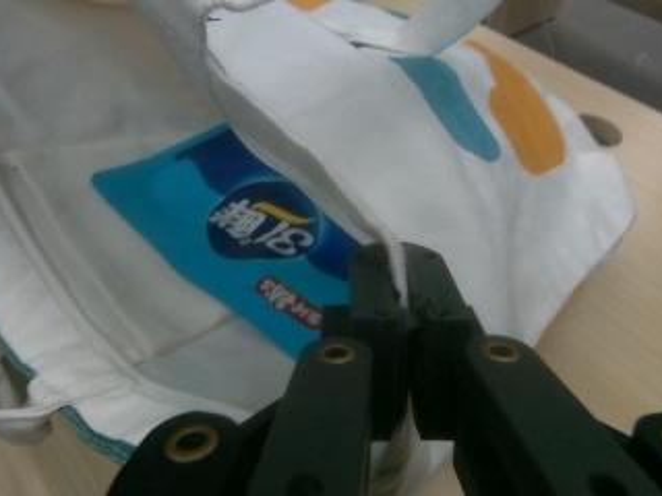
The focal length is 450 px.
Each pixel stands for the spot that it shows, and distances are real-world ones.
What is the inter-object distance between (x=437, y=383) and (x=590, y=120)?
0.411m

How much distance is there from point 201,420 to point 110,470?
0.660 ft

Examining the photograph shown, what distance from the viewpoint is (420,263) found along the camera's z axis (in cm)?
9.8

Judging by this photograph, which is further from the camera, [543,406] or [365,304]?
[365,304]

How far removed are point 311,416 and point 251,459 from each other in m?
0.010

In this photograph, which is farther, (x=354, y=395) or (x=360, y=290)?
(x=360, y=290)

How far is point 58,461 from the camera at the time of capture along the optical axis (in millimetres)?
222

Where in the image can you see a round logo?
[257, 222]

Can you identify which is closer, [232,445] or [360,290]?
[232,445]

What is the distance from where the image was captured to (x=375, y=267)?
9.6 cm

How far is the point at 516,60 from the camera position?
0.455 metres

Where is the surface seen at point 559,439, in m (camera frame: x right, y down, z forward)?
(0.027, 0.023, 0.052)

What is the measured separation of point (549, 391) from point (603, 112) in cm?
43.6

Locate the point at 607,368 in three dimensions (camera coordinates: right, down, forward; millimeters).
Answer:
(159, 70, 251)

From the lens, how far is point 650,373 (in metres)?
0.250

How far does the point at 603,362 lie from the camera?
0.832ft

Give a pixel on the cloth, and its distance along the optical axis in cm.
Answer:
[396,271], 9.4 cm

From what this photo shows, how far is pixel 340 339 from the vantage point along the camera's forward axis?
2.92 inches

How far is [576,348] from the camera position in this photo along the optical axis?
0.259 metres
